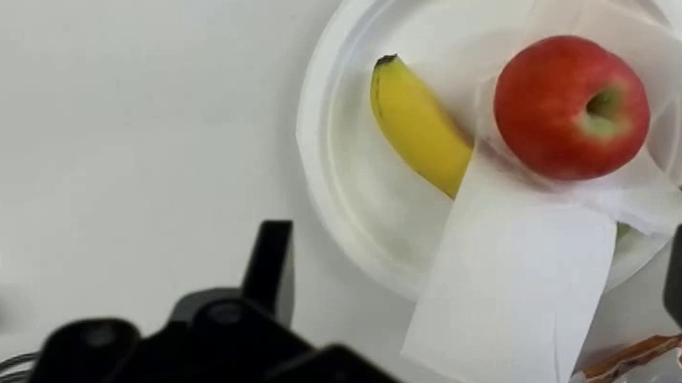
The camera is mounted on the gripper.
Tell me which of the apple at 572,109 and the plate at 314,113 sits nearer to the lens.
the apple
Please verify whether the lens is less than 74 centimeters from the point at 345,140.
yes
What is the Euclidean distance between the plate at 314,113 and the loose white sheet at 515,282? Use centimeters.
13.8 centimeters
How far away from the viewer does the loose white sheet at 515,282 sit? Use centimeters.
34.1 centimeters
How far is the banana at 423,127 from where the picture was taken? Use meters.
0.365 meters
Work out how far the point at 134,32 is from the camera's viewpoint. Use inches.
15.1 inches
